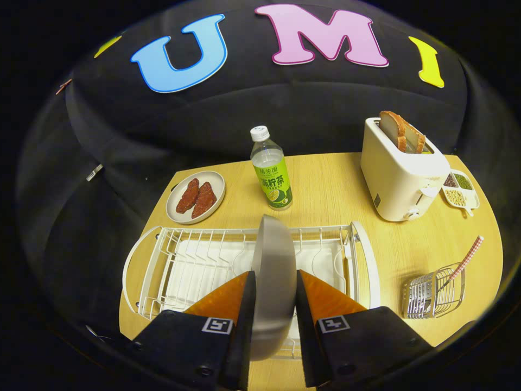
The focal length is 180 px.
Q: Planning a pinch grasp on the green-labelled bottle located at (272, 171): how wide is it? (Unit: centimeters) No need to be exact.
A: Close to 6 centimeters.
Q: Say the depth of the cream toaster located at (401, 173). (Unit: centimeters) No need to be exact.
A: Roughly 23 centimeters.
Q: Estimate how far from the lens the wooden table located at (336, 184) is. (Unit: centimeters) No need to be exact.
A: Close to 43 centimeters.
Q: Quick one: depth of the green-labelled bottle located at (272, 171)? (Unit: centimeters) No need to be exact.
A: Approximately 31 centimeters.
